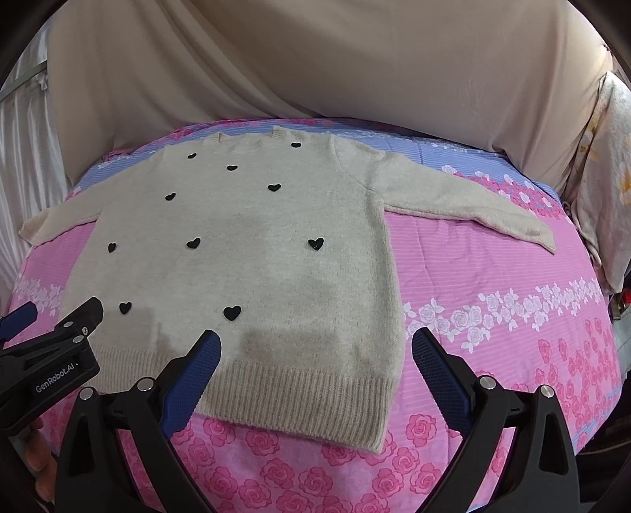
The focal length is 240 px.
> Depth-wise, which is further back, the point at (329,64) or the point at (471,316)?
The point at (329,64).
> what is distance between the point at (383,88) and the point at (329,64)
13.0 cm.
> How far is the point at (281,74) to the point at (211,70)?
19.3 cm.
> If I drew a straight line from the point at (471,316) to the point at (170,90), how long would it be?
83.0 cm.
